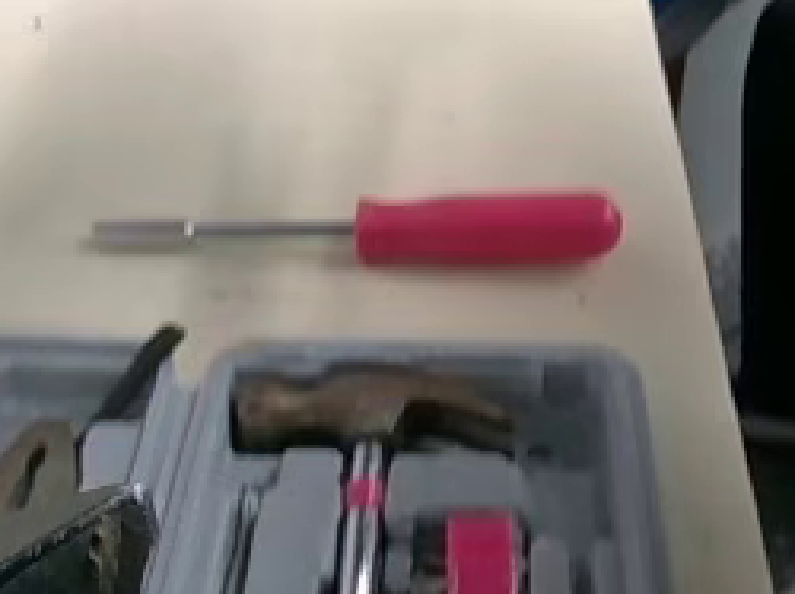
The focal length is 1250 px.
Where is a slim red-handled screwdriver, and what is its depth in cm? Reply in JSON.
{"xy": [535, 223], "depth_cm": 39.4}
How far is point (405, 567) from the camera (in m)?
0.292
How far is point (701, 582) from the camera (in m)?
0.304
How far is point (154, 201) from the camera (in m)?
0.421
